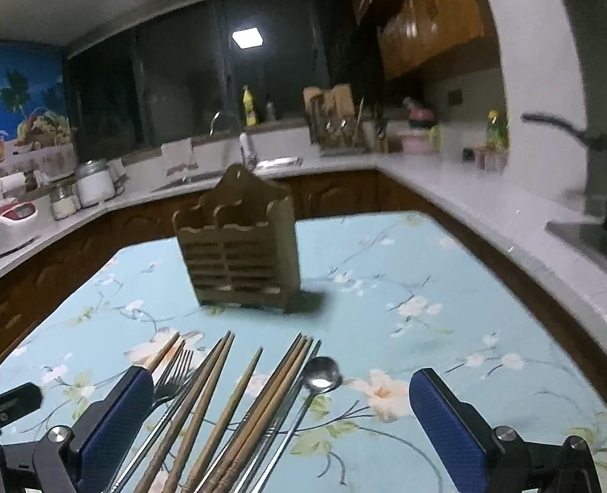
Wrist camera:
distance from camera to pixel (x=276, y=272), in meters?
Somewhere near 0.362 m.
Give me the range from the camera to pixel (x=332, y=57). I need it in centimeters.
About 177.6 cm.
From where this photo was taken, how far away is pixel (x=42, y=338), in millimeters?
Depth: 355 mm.
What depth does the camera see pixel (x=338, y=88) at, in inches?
64.0 in.
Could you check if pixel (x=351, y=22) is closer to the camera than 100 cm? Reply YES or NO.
NO
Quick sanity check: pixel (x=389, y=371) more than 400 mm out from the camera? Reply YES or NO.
NO
